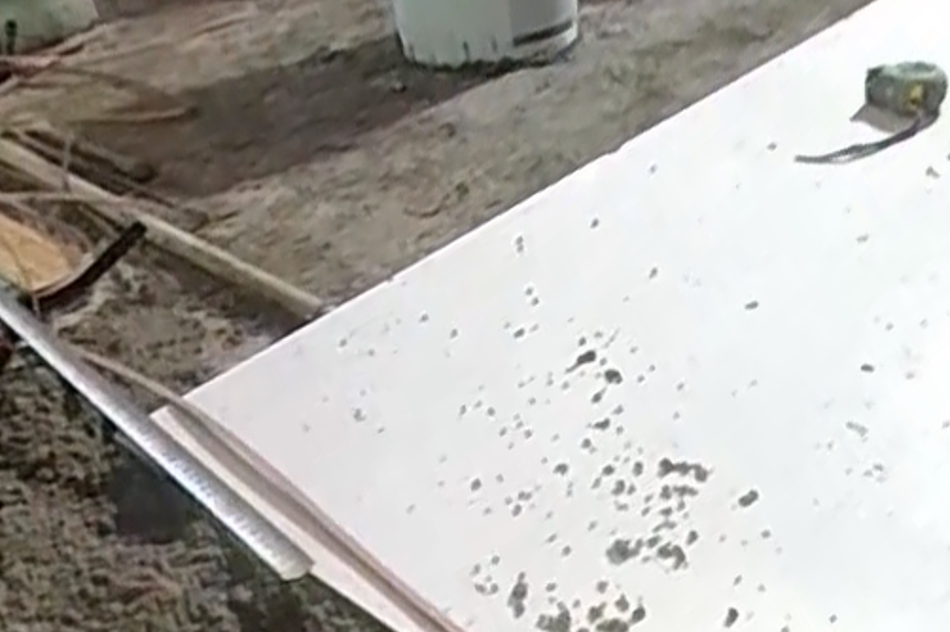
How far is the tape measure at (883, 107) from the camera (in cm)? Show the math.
Opposite edges: (796, 161), (944, 71)
Real span ≈ 18.8 cm
Span in the image = sqrt((944 - 796)^2 + (161 - 71)^2) = 173 px
Focal length ≈ 1150 px
Distance from the camera = focal length * real span / span in the image = 1150 * 18.8 / 173 = 125.0 cm
